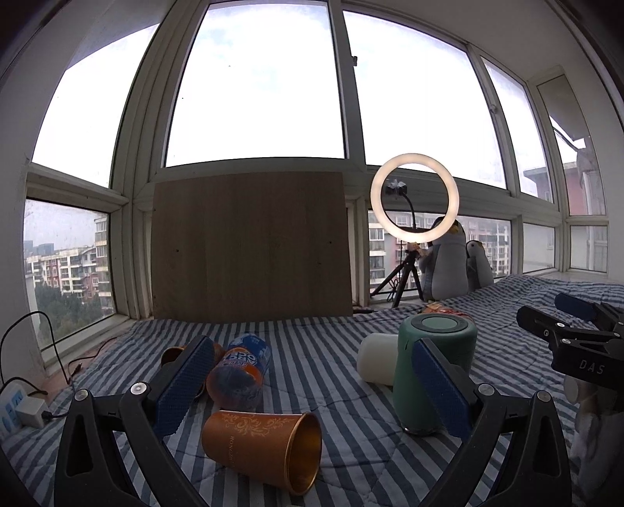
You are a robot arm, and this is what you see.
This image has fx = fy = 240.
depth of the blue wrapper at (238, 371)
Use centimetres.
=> The depth is 23.5 cm.
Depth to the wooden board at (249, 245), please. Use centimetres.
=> Looks like 59.1 cm.
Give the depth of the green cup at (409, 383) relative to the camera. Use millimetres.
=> That's 183 mm.
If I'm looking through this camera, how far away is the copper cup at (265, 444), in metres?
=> Around 0.126 m.
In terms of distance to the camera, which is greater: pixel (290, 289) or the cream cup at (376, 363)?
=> Pixel (290, 289) is the more distant one.
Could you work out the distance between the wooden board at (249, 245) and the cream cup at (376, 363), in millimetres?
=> Approximately 433 mm.
